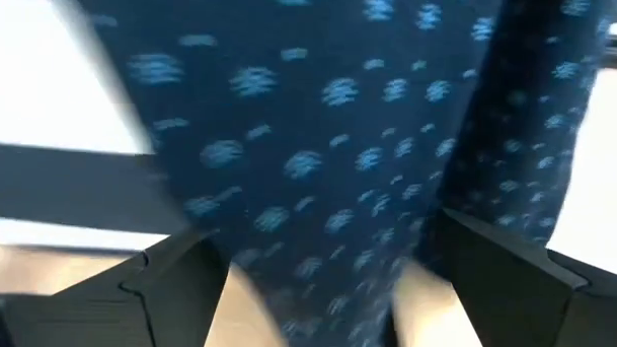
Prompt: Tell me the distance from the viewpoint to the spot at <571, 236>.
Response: roughly 23.2 centimeters

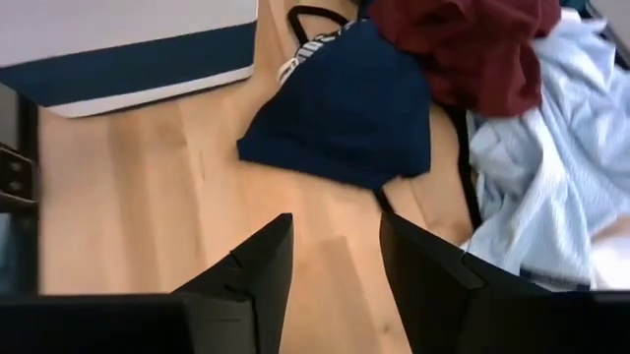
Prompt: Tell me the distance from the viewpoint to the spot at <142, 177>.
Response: roughly 32.1 centimeters

